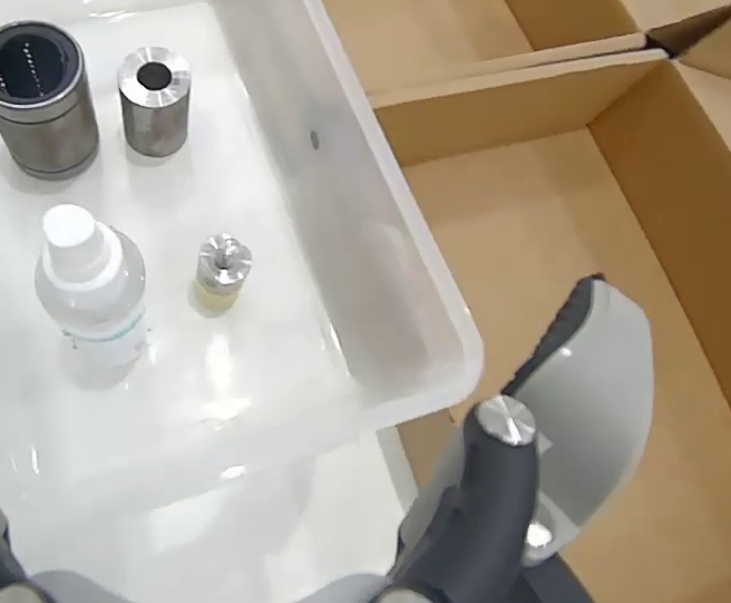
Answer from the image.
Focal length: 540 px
Quick one: the small metal fitting at pixel <221, 272> or the spot at pixel <252, 463>, which is farther out from the camera? -> The small metal fitting at pixel <221, 272>.
Pick the farther one: the spot at pixel <564, 185> or the shorter steel cylinder at pixel <153, 104>. -> The spot at pixel <564, 185>.
distance camera the spot at pixel <377, 558> -> Approx. 11.0 inches.
Is the spot at pixel <403, 138> at a shallower depth than the spot at pixel <119, 386>? -> Nope.
depth from camera for the spot at pixel <360, 563> -> Approx. 10.9 inches.
Estimate depth: the spot at pixel <413, 81>. -> Approx. 11.0 inches.
Next, the distance between the small metal fitting at pixel <221, 272> and the shorter steel cylinder at pixel <153, 104>. -> Approx. 3.7 inches.
